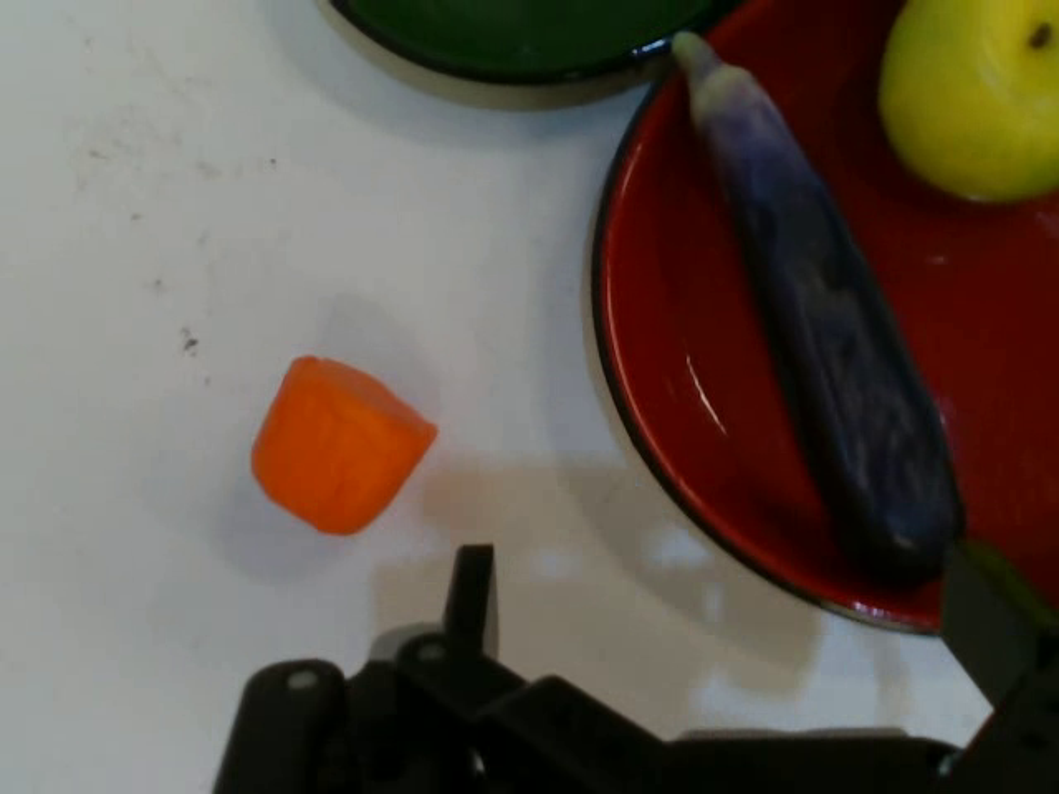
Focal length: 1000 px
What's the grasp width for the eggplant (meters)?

0.039 m

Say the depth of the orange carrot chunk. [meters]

0.351 m

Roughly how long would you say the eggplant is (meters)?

0.184 m

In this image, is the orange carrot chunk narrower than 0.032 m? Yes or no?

No

